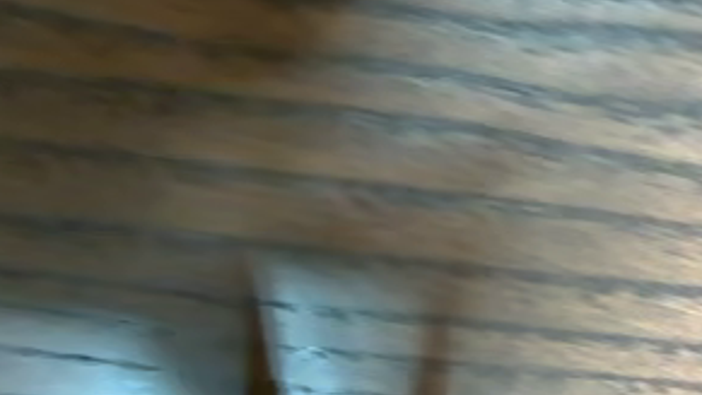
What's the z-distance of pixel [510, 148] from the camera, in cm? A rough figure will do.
8 cm.

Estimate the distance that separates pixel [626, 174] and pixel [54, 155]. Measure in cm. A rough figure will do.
6 cm.

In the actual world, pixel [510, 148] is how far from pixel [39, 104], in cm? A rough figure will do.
5 cm.

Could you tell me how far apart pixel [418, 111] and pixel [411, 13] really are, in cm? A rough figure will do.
1 cm.

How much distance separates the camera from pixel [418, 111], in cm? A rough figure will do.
8 cm.

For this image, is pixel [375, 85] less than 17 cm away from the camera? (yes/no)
Yes.

